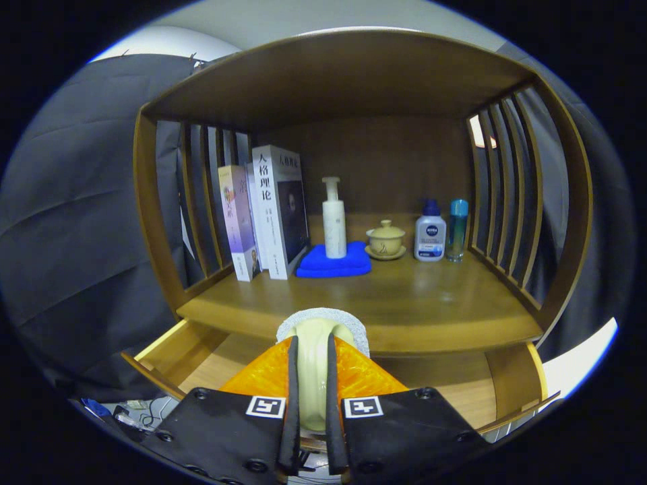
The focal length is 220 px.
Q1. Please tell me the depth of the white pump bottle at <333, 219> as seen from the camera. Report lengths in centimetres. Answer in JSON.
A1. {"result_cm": 41.7}

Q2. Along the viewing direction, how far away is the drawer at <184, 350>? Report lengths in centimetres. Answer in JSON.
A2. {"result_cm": 25.6}

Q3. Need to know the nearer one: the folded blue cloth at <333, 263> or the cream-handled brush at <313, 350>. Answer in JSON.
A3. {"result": "cream-handled brush"}

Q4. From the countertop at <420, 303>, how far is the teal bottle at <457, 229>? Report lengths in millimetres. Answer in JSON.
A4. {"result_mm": 210}

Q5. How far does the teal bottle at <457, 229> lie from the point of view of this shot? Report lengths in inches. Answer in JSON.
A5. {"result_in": 14.9}

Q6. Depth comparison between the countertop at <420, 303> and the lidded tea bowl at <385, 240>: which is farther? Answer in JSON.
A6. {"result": "lidded tea bowl"}

